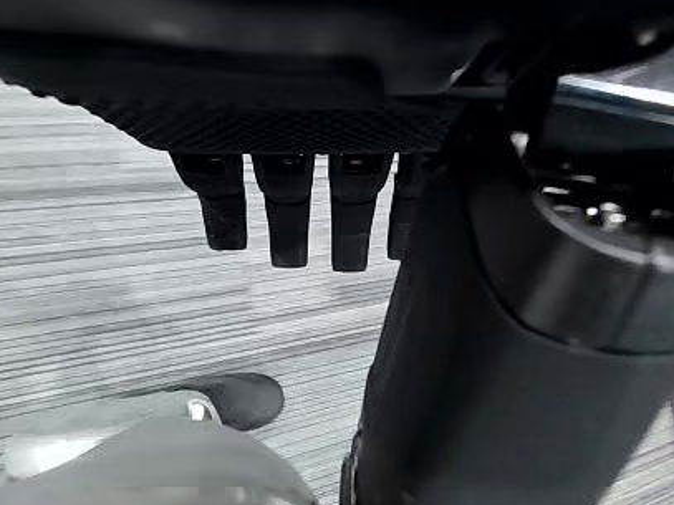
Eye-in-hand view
The image puts the surface at (x=58, y=361) at a depth of 509 millimetres.
Measured from the camera, the surface at (x=164, y=391) is 533 millimetres away.
From the camera's viewpoint, the farther of the surface at (x=255, y=355) and the surface at (x=563, y=164) is the surface at (x=255, y=355).
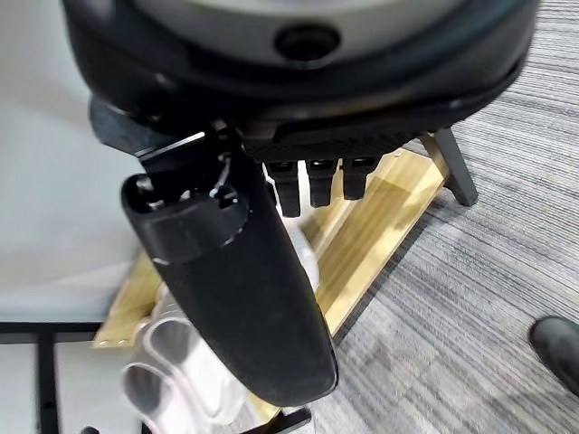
The image puts the surface at (x=425, y=230) at a depth of 520 millimetres.
Measured from the camera, the surface at (x=429, y=217) is 522 millimetres away.
From the camera's viewpoint, the farther of the surface at (x=117, y=53) and the surface at (x=233, y=309) is the surface at (x=233, y=309).
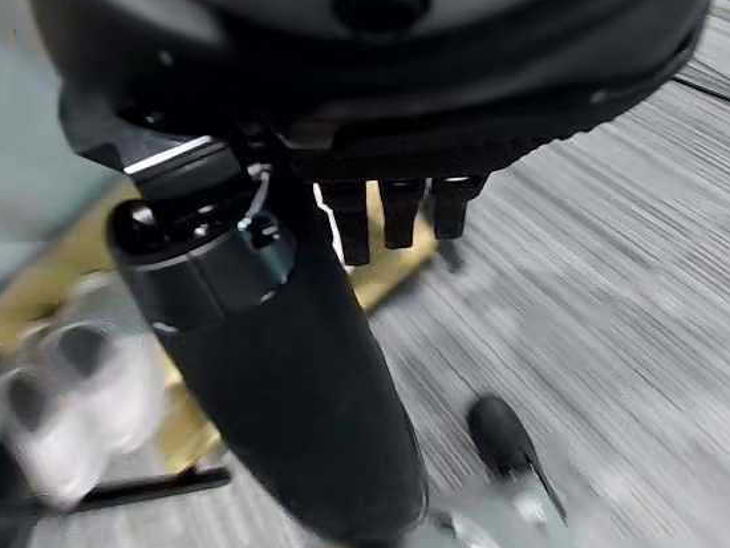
The image puts the surface at (x=712, y=366) at a depth of 533 millimetres.
Measured from the camera, the surface at (x=551, y=357) is 589 millimetres away.
From the camera's viewpoint, the farther of the surface at (x=88, y=470) and the surface at (x=505, y=215) is the surface at (x=505, y=215).
